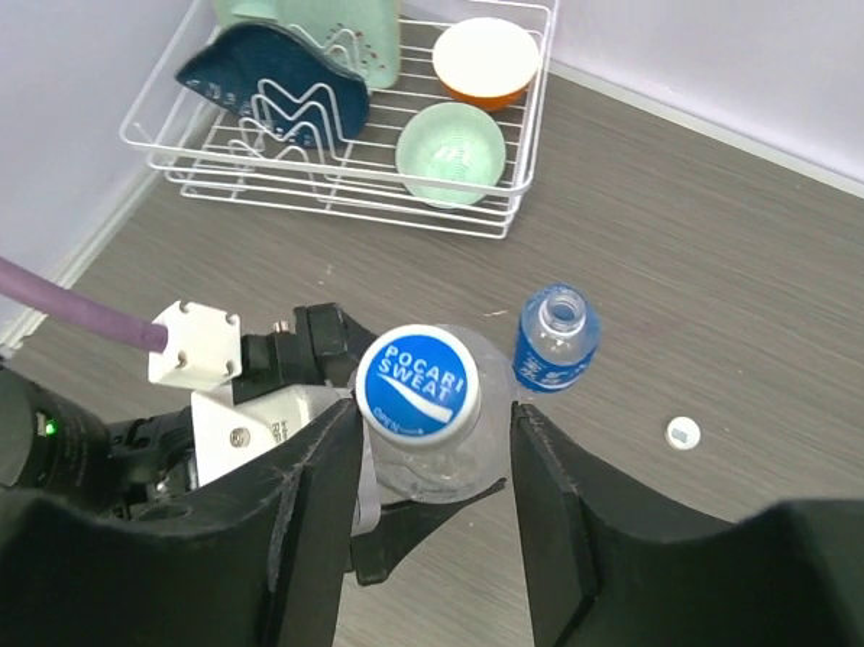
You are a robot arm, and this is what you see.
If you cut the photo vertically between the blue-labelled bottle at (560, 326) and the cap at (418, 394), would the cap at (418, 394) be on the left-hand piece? Yes
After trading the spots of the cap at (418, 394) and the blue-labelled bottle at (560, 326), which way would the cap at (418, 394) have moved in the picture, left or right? Right
